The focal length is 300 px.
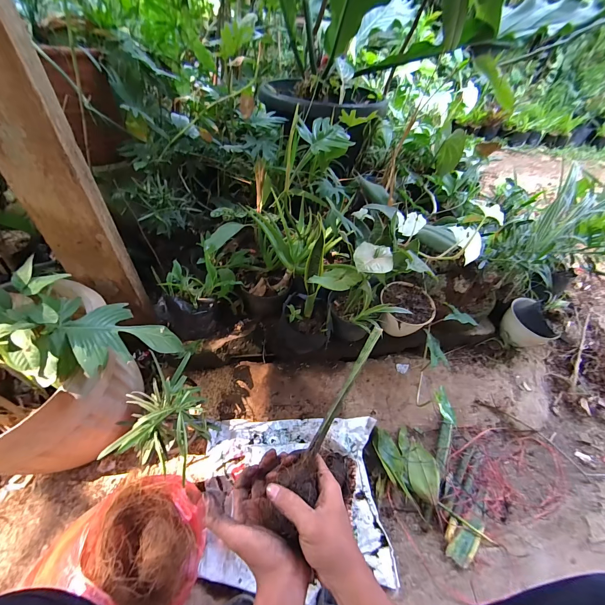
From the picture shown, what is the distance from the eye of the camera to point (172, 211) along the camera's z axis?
0.81 meters

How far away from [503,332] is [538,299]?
138 mm

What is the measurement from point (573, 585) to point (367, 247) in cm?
55.7

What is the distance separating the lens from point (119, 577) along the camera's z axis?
39.2 centimetres

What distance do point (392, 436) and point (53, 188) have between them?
905 mm

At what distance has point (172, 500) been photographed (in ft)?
1.54

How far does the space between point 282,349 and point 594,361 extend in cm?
97.6

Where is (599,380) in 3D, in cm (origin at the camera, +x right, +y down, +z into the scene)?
(90.9, 23.7, 91.6)

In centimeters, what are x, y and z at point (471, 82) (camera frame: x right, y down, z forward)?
(67.0, -87.2, 118.8)

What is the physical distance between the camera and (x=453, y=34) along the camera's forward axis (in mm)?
727

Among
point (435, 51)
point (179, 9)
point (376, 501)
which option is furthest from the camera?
point (179, 9)

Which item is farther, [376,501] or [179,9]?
[179,9]

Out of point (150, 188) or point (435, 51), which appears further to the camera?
point (435, 51)

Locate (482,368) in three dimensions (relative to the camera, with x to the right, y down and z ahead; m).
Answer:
(0.535, 0.196, 0.891)

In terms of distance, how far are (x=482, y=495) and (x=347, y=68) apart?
1.30 meters

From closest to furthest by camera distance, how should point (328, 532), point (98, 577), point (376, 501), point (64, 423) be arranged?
1. point (328, 532)
2. point (98, 577)
3. point (64, 423)
4. point (376, 501)

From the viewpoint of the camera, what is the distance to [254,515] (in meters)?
0.36

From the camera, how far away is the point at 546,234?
86.2 cm

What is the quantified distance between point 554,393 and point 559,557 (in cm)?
43.0

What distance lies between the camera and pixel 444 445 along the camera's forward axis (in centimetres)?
74.7

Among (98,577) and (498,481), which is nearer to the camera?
(98,577)

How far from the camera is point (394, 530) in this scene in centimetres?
65.4

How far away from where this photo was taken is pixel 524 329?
2.967 feet
